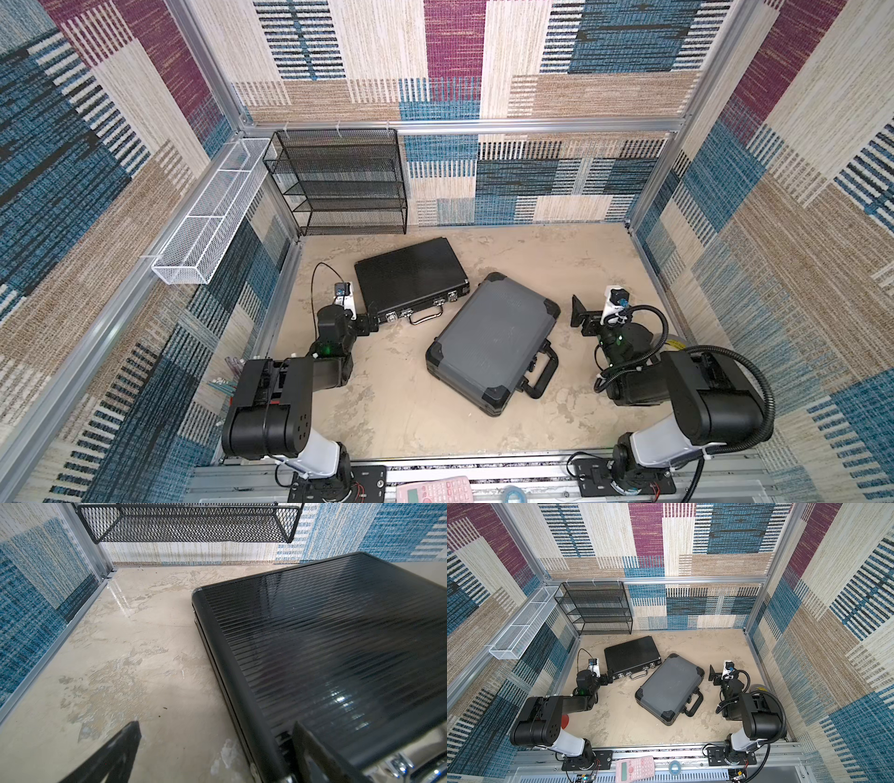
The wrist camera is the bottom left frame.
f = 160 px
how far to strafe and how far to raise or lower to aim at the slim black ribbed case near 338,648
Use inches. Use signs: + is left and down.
(-4.3, -0.7)

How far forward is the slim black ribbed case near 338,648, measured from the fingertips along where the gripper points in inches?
2.3

